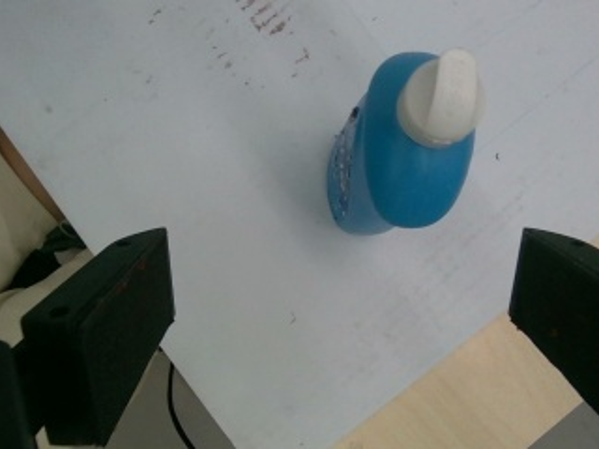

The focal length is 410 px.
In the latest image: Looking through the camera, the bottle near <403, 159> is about 180 millimeters away.
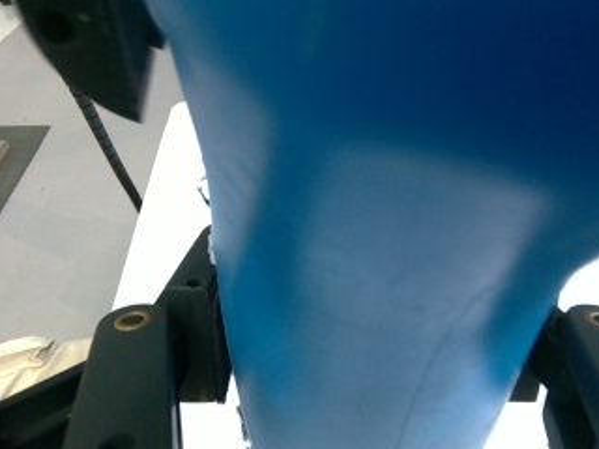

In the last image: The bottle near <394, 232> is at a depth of 51 millimeters.
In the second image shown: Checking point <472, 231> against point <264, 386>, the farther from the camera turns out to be point <264, 386>.
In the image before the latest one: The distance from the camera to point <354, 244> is 344 millimeters.
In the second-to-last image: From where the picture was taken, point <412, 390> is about 342 millimeters away.
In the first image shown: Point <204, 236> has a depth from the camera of 339 millimeters.
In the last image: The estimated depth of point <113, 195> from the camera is 1196 millimeters.
